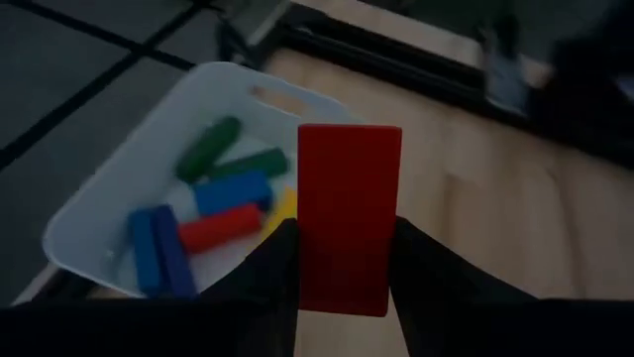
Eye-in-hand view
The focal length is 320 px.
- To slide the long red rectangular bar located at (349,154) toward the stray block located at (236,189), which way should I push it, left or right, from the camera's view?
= left
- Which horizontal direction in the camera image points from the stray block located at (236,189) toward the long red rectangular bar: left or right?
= right
